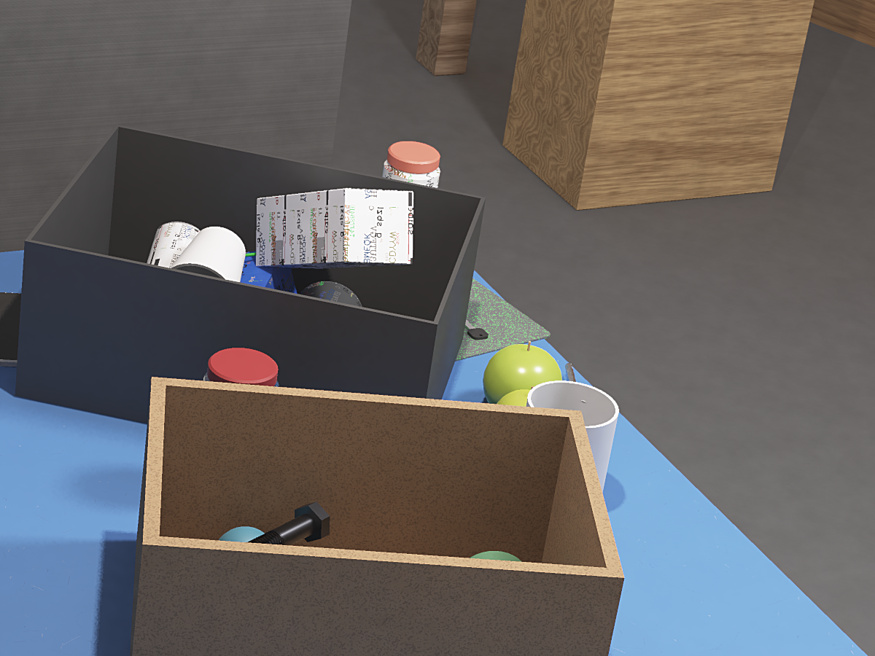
[INFO] the point at (386, 299) depth: 2.54 m
[INFO] the point at (348, 425) camera depth: 2.08 m
[INFO] camera depth of the key seen at (475, 332): 2.56 m
[INFO] the box seen at (335, 229) z distance from camera: 2.28 m
[INFO] the point at (605, 520) z-depth: 1.95 m
[INFO] shallower of the point at (292, 412) and the point at (714, 491): the point at (292, 412)
[INFO] nearer to lens (the point at (613, 514) / the point at (306, 71)): the point at (613, 514)
